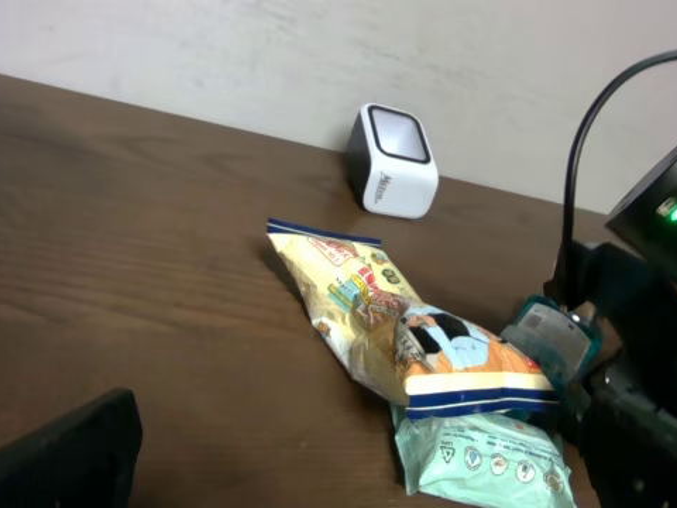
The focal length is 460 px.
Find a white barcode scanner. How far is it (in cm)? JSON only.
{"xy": [392, 174], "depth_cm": 49.0}
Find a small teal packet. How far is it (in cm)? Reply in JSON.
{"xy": [481, 460], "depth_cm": 26.1}
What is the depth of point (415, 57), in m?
0.57
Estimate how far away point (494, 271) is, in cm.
51.1
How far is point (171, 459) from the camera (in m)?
0.23
